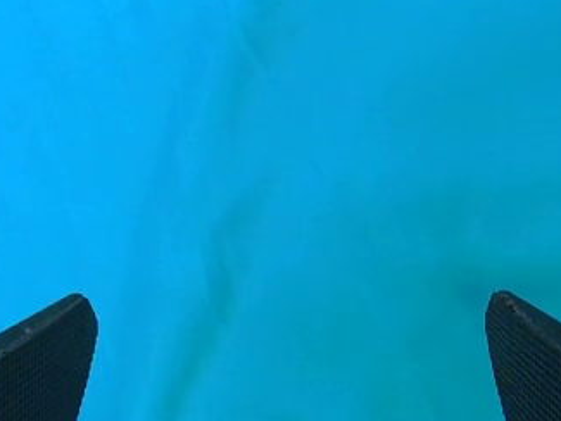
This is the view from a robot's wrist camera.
[request] Pixel (151, 157): more than 0.2 m from the lens or not?
[a] No
[b] Yes
[reply] [b] Yes
[request] What distance is pixel (114, 150) from the camera at?
[a] 0.575 m
[b] 0.315 m
[reply] [b] 0.315 m
[request] Estimate depth: pixel (135, 123).
[a] 0.499 m
[b] 0.192 m
[c] 0.804 m
[d] 0.310 m
[reply] [d] 0.310 m
[request] Pixel (12, 259) or pixel (287, 321): which one is nearer the camera?
[a] pixel (287, 321)
[b] pixel (12, 259)
[reply] [a] pixel (287, 321)
[request] Along the viewing direction, how far away is pixel (6, 292)?
[a] 0.231 m
[b] 0.346 m
[reply] [b] 0.346 m
